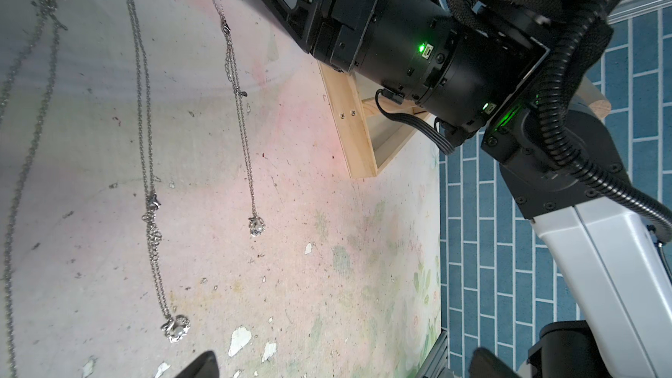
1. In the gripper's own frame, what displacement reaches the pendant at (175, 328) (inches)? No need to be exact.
4 left, 2 down, 2 forward
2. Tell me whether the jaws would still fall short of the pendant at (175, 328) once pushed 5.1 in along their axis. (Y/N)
N
